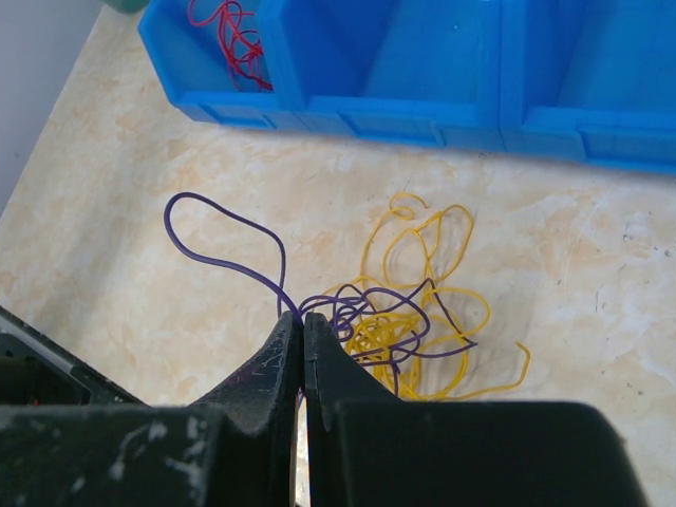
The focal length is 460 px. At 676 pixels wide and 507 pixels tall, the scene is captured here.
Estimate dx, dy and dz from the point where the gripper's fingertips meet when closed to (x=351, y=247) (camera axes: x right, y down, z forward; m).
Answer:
(0.020, -0.026, 0.196)

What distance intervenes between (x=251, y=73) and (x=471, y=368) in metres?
0.335

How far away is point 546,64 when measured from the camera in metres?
0.263

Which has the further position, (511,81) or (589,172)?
(589,172)

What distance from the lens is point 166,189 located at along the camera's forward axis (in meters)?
0.473

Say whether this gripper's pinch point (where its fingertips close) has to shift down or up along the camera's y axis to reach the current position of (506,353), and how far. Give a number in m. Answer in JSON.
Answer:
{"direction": "down", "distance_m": 0.037}

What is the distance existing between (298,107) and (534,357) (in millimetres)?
230

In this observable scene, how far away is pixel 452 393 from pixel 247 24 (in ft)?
1.291

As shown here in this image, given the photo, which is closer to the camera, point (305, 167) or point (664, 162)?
point (664, 162)

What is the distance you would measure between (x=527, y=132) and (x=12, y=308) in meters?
0.603

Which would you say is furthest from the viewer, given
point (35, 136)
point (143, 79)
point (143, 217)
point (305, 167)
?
point (35, 136)

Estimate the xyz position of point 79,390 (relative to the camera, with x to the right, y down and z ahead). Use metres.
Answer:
(-0.248, 0.131, 0.424)

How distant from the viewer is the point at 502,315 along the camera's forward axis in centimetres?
28.0

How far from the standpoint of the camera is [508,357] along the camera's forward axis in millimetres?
271

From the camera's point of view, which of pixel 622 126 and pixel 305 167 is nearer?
pixel 622 126

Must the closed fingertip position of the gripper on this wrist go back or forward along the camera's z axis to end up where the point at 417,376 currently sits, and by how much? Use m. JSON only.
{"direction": "forward", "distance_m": 0.142}

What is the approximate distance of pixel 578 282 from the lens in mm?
267

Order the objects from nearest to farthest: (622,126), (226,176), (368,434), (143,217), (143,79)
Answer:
(368,434) → (622,126) → (226,176) → (143,217) → (143,79)

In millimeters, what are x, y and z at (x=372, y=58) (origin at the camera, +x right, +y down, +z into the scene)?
(29, -164, 386)

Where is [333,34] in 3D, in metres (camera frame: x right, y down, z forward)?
(-0.004, -0.163, 0.339)

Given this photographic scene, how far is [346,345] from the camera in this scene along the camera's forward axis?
307mm

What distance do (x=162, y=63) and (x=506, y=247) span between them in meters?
0.324

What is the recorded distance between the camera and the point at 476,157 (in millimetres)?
321

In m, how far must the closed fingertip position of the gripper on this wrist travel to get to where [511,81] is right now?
0.175

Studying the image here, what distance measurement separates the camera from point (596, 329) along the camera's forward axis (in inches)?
10.04

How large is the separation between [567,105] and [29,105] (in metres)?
0.737

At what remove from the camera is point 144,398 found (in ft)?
1.297
